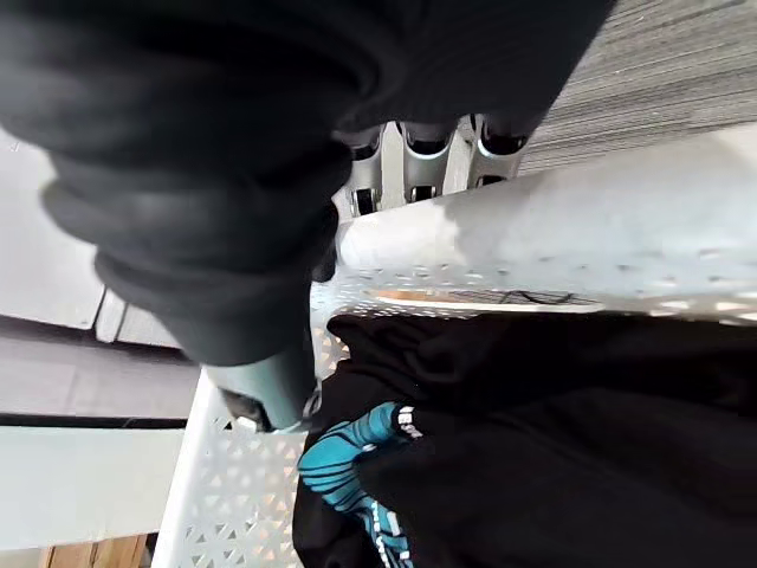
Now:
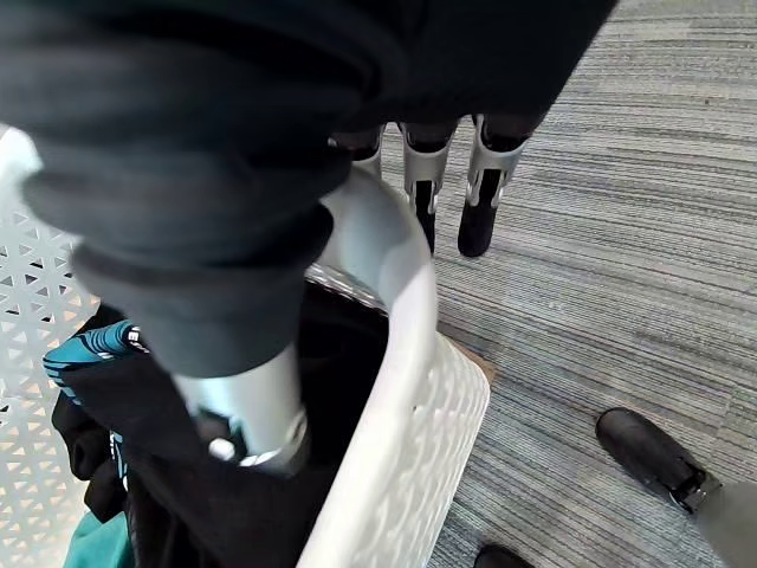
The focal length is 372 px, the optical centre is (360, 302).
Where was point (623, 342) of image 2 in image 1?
out of view
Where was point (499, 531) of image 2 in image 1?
out of view
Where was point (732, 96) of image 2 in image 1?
out of view
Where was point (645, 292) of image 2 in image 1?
out of view
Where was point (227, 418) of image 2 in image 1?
on the gripper
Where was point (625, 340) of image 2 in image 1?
out of view
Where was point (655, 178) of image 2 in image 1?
out of view
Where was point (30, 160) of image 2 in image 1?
[368, 290]
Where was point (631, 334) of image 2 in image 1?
out of view
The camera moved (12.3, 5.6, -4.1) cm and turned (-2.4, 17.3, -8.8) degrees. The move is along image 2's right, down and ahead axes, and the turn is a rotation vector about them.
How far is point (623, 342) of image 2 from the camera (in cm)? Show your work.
In image 1: out of view, so can't triangulate
Depth ≈ 51.3 cm
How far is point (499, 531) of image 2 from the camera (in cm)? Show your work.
In image 1: out of view, so can't triangulate
Depth ≈ 53.5 cm
